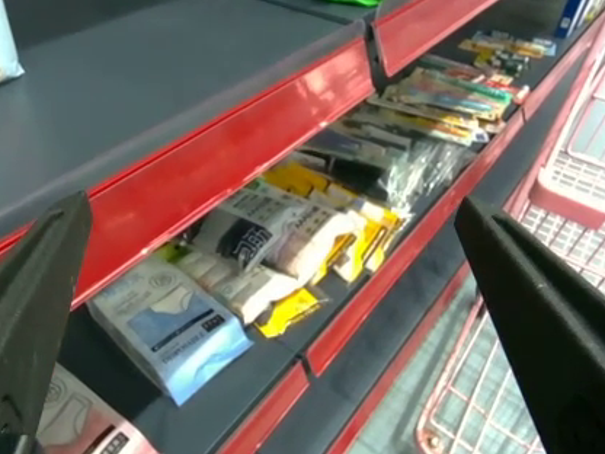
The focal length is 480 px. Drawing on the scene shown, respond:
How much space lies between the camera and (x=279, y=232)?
0.637m

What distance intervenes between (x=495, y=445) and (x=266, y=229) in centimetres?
67.9

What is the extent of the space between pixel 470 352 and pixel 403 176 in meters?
0.530

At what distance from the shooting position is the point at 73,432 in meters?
0.452

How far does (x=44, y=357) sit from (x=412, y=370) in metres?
1.085

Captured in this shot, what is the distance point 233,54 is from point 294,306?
0.418 meters

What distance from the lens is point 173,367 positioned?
0.514 metres

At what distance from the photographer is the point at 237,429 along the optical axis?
529 millimetres

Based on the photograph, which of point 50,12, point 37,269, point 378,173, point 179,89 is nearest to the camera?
point 37,269

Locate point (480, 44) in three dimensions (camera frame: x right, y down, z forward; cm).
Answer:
(45.1, -46.7, 128.3)

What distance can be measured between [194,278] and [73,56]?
1.286 ft

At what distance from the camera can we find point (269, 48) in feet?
0.944

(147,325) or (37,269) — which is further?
(147,325)

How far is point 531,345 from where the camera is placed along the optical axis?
4.12 inches

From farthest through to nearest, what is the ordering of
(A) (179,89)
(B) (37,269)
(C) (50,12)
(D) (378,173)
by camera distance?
(D) (378,173) → (C) (50,12) → (A) (179,89) → (B) (37,269)

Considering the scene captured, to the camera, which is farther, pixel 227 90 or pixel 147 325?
pixel 147 325

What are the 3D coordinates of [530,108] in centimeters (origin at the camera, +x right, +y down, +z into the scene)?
(49.2, -25.9, 110.7)

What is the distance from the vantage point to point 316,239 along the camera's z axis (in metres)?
0.659

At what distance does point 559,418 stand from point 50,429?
1.622ft

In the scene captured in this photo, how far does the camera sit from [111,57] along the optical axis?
269mm

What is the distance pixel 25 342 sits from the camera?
0.276ft

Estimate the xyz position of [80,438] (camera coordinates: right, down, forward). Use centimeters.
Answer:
(-22.1, 21.2, 44.9)

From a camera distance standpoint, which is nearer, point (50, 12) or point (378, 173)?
point (50, 12)
